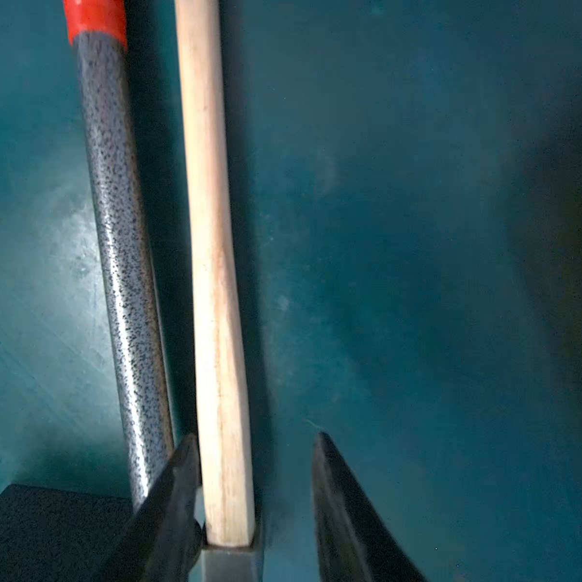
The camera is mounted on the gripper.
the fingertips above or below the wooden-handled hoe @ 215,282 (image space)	below
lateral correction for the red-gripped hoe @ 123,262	left
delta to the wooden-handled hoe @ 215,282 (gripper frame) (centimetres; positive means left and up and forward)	(+1.4, +2.3, +6.8)
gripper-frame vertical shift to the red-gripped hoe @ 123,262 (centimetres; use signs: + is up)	+2.8
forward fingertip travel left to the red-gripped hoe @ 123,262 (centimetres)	7.6
